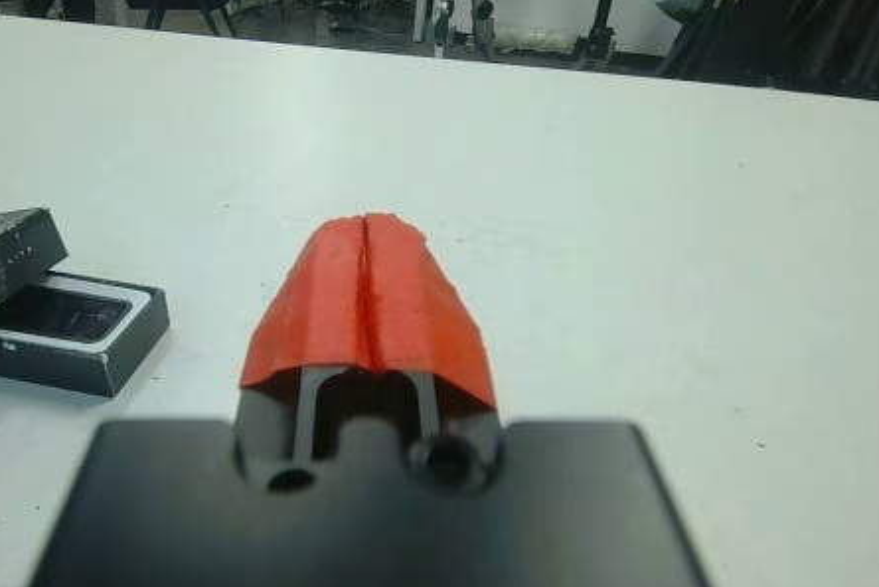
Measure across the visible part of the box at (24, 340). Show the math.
Physical span ≈ 4.1 cm
Opposite edges: (18, 379), (33, 285)
Span in the image = √((33 − 18)² + (379 − 285)²) = 95 px
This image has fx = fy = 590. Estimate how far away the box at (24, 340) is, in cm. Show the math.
Distance = focal length × physical span ÷ span in the image = 590 × 4.1 ÷ 95 = 25.5 cm
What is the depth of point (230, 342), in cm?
26.6
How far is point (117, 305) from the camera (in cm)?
25.1
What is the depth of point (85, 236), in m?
0.339
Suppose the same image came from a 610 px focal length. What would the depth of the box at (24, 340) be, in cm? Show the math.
Distance = focal length × physical span ÷ span in the image = 610 × 4.1 ÷ 95 = 26.3 cm
